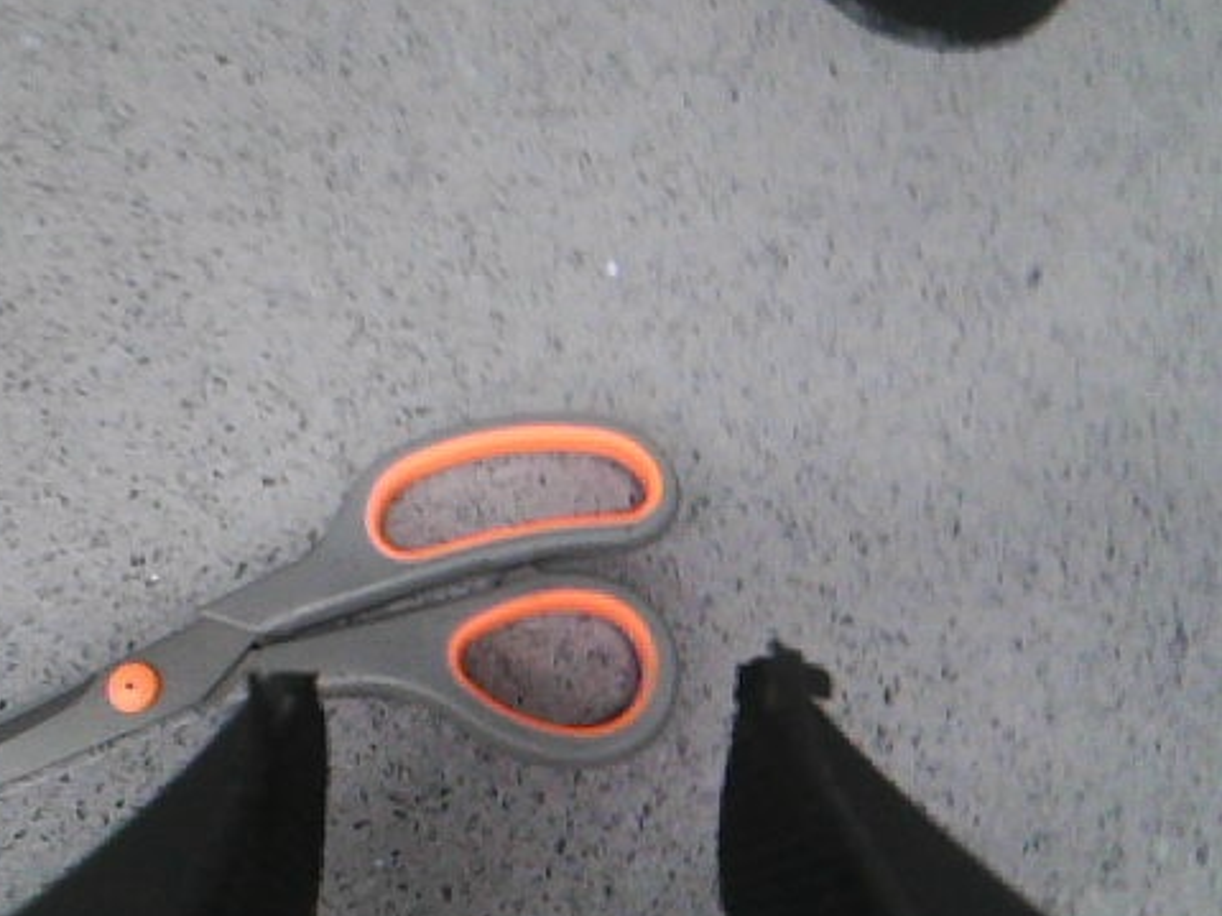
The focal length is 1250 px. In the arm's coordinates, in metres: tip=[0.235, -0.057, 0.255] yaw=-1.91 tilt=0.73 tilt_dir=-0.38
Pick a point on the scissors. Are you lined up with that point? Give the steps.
Scissors: pixel (409, 616)
Going straight down, the gripper lands at: (480, 835)
Error right in the picture ~ -0.017 m
Error up in the picture ~ 0.042 m
Picture right, in the arm's axes = (cos(yaw), sin(yaw)) = (cos(-1.91), sin(-1.91)) = (-0.333, -0.943)
Picture up, in the arm's axes = (-sin(yaw), cos(yaw)) = (0.943, -0.333)
Move = error right * picture right + error up * picture up = -0.017 * (-0.333, -0.943) + 0.042 * (0.943, -0.333) = (0.045, 0.002) m
Goal = tip + move = (0.235, -0.057) + (0.045, 0.002) = (0.280, -0.055) m
Length of the move = sqrt(0.045**2 + 0.002**2) = 0.045 m
Lined up (within 0.02 m)? 0.045 >= 0.02, so no
